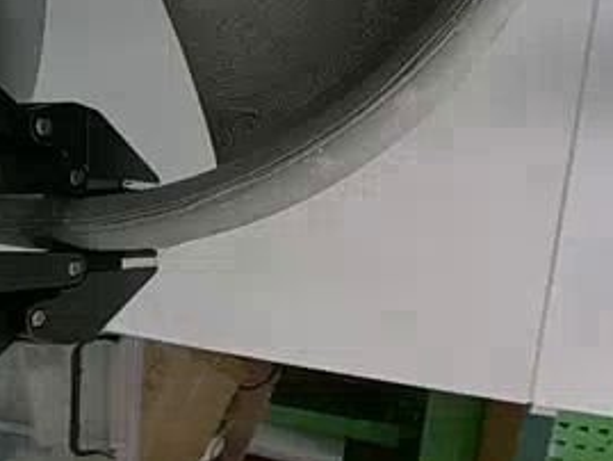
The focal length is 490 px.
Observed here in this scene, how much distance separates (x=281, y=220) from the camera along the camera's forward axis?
394mm

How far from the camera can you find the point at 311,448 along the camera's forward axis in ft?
3.982

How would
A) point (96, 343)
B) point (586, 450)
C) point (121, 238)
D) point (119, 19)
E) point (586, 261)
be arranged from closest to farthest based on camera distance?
1. point (121, 238)
2. point (586, 261)
3. point (119, 19)
4. point (96, 343)
5. point (586, 450)

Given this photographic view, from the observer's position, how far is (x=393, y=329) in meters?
0.384

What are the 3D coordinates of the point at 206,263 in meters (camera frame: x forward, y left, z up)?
(0.410, 0.080, -0.027)

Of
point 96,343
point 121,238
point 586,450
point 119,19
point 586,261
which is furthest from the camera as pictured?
point 586,450

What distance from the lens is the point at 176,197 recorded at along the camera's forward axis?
11.9 centimetres

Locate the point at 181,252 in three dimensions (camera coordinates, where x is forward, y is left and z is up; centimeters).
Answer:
(41.3, 10.1, -1.8)

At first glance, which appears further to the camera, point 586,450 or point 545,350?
point 586,450

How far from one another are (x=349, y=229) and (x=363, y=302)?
0.059 m

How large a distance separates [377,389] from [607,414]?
3.308 feet

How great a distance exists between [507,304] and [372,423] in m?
0.937

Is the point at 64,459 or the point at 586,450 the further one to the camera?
the point at 586,450

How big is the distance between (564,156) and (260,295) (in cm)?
25.6

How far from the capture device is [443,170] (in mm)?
363

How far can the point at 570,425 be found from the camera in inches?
46.91

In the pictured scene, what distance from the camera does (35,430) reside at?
2.743ft

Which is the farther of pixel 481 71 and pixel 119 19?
pixel 119 19

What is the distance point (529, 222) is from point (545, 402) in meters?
0.141

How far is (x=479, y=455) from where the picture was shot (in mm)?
506

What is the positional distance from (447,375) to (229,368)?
19.31 inches

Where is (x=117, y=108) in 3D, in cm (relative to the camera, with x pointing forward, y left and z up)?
(41.3, 15.2, 9.9)

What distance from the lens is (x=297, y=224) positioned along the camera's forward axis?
391 millimetres
